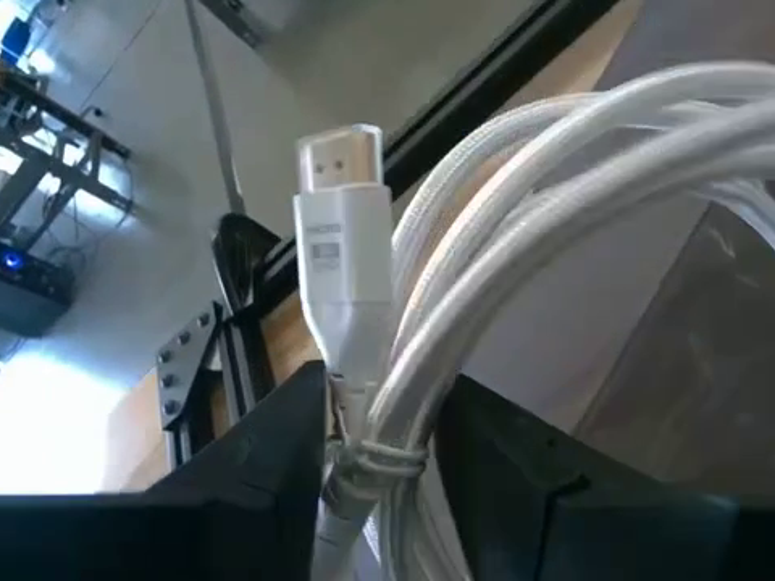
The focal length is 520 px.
**what correction lines the end effector up with the flat plug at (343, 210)? horizontal and vertical
Give it in inches. Answer in a sentence.**
Lining up the fingers on the flat plug means moving them 0.3 inches left and 1.5 inches up.

**Say the depth of the flat plug. Give it in inches. Tell me briefly.**
The flat plug sits 3.5 inches from the camera.

